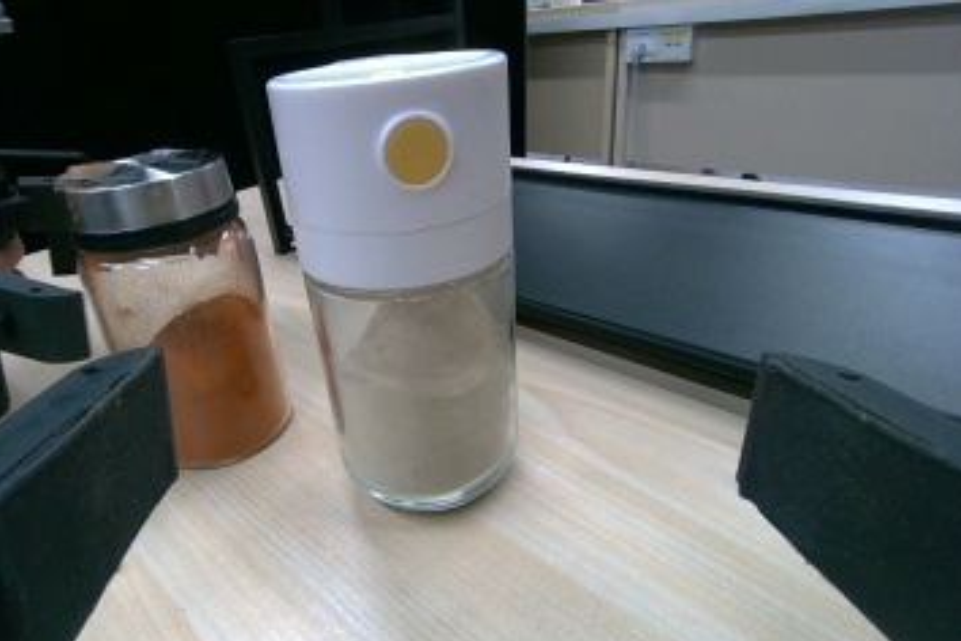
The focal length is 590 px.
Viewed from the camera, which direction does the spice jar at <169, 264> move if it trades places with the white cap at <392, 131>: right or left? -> right
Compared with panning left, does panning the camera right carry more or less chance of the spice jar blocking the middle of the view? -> less
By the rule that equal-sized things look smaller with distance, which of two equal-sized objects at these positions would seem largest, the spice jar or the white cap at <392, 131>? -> the white cap
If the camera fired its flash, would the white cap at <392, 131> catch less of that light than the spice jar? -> no
